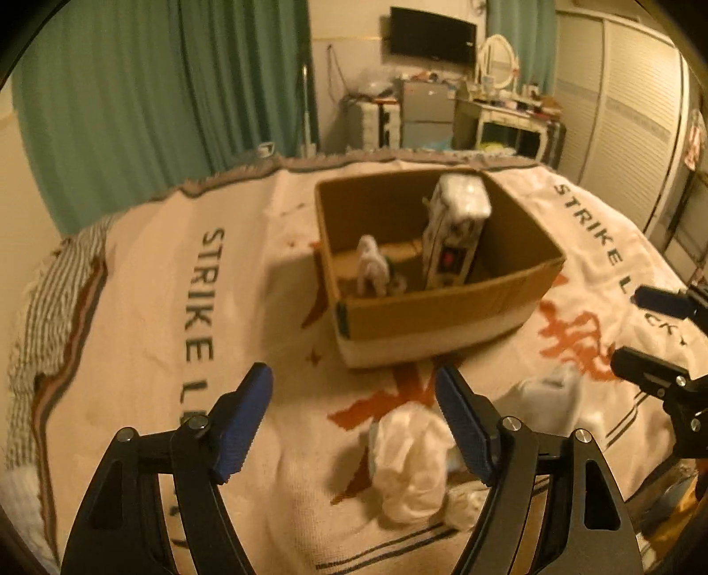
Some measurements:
deeper of the spot at pixel (492, 286) and the crumpled white cloth at pixel (412, 465) ... The spot at pixel (492, 286).
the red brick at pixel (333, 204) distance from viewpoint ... Red brick not found.
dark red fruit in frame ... No.
